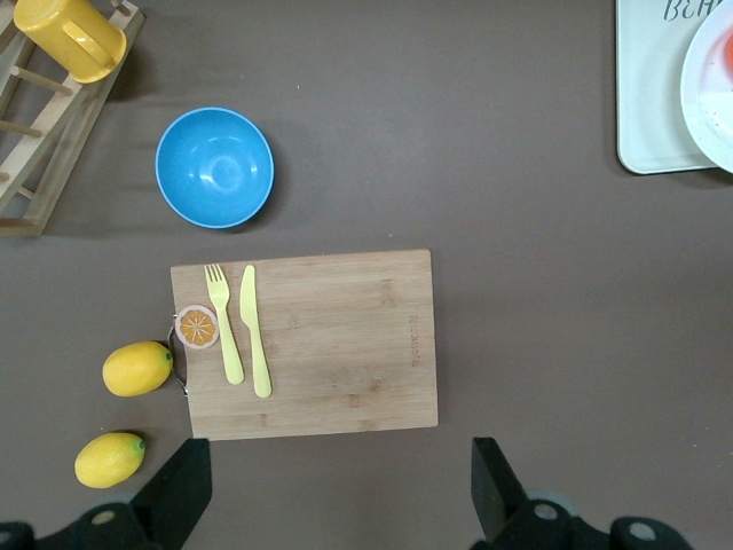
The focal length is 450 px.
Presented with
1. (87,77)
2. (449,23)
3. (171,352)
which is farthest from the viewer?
(171,352)

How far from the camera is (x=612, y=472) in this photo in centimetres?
61.8

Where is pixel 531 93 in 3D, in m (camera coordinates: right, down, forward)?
(0.201, -0.232, 0.549)

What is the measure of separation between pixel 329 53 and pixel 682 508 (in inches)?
30.81

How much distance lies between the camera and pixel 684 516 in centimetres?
62.8

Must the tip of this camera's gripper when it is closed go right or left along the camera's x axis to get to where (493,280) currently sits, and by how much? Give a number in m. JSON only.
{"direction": "right", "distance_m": 0.171}

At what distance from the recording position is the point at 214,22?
0.533 meters

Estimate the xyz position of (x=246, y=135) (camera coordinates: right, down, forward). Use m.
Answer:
(-0.145, -0.170, 0.521)

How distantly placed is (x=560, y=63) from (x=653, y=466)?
22.01 inches

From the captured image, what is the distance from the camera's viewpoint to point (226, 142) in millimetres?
536

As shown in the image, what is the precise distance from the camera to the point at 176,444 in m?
0.606

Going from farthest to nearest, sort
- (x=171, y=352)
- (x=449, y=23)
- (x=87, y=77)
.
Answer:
(x=171, y=352) → (x=449, y=23) → (x=87, y=77)

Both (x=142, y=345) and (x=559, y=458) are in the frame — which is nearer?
(x=142, y=345)

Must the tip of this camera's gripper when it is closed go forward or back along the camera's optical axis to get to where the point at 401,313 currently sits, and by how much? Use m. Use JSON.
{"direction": "forward", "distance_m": 0.407}

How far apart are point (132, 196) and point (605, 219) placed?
60.7 cm

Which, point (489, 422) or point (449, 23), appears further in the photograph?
point (489, 422)

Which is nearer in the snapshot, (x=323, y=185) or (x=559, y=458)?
(x=323, y=185)

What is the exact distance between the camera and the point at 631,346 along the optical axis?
59.4cm

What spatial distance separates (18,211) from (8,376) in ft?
0.728

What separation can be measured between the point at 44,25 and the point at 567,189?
595mm

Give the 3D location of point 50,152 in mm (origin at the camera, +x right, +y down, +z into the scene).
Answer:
(-393, -157, 542)

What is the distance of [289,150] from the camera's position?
1.819ft

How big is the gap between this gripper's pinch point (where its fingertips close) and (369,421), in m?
0.446

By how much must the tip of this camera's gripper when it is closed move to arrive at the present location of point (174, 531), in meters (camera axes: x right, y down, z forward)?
(-0.045, 0.008, -0.040)

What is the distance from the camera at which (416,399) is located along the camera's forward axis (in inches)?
23.17

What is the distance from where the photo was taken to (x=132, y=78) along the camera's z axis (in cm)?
54.0

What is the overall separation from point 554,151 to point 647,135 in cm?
11.8
